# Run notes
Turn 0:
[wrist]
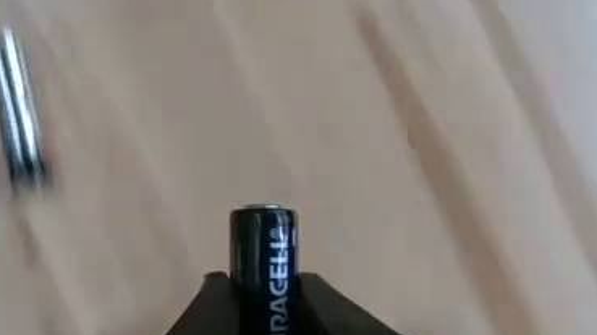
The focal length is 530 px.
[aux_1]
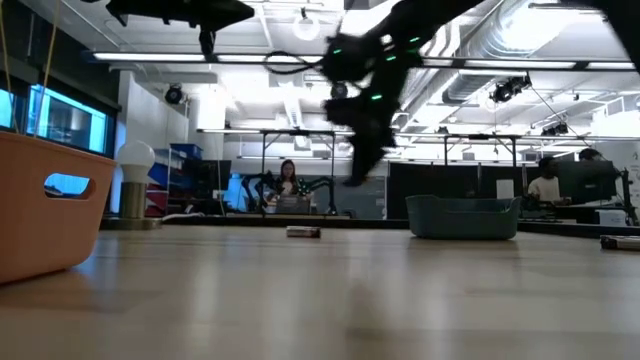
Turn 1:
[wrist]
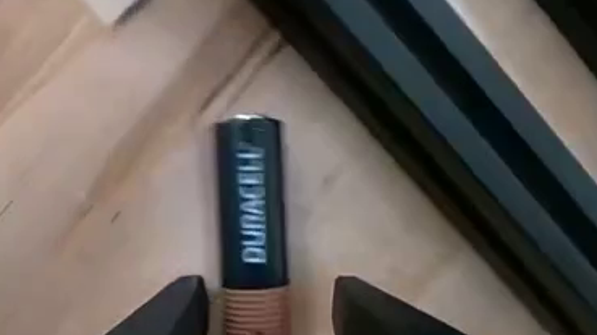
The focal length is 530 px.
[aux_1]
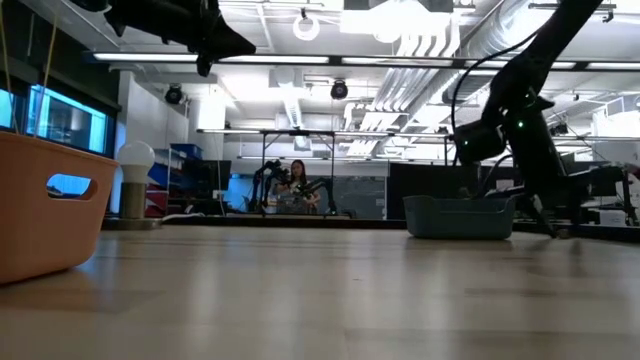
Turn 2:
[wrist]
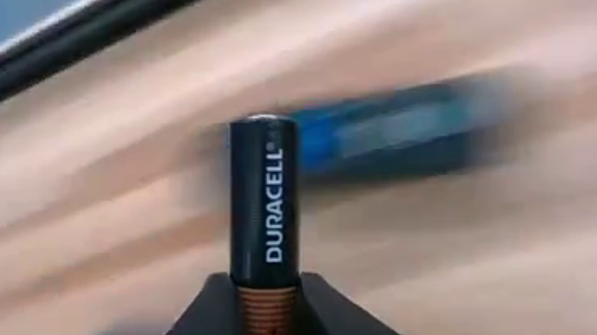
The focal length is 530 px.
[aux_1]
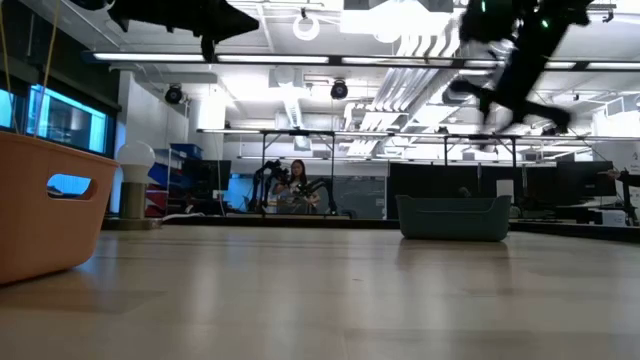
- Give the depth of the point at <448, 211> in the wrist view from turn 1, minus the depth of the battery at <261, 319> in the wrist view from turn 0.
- 3.0 cm.
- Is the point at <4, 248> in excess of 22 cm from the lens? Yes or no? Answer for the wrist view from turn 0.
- No.
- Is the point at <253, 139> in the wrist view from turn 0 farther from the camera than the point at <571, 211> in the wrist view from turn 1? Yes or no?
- Yes.
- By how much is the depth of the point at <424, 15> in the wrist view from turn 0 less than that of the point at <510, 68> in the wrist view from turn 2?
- 4.4 cm.
